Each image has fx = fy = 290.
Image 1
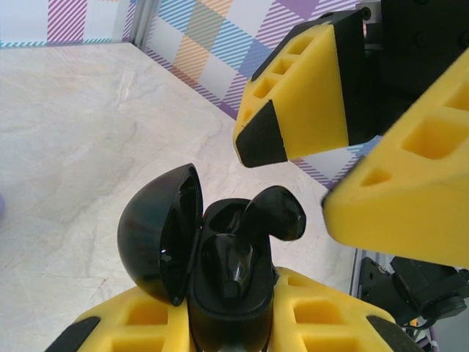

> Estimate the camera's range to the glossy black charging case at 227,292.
6.2 centimeters
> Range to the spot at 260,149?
11.5 centimeters
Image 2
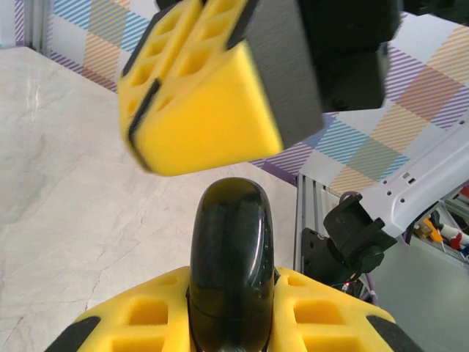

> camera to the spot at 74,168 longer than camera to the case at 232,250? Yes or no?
yes
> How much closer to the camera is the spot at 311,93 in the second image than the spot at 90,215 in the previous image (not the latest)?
24.8 centimeters
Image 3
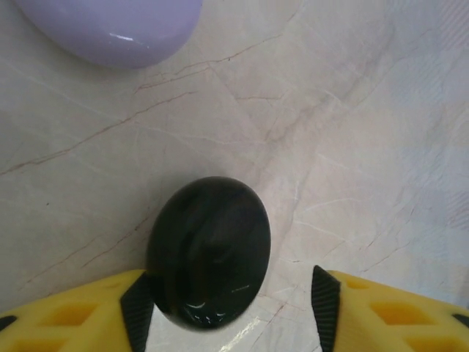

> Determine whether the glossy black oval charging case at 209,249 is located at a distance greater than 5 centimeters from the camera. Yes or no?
yes
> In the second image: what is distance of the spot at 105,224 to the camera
38.3 centimeters
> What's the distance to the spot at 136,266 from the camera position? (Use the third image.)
9.3 centimeters
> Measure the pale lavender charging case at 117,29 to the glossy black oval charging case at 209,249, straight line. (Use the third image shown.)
6.0 centimeters
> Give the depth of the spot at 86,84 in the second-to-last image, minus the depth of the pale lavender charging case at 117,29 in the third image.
57.1 centimeters
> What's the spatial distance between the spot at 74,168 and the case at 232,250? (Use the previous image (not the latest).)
44.5 centimeters
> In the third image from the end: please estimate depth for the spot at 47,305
26.2 centimeters
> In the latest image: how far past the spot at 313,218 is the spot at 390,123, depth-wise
5.5 centimeters
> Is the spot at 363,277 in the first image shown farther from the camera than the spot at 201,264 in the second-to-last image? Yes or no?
yes
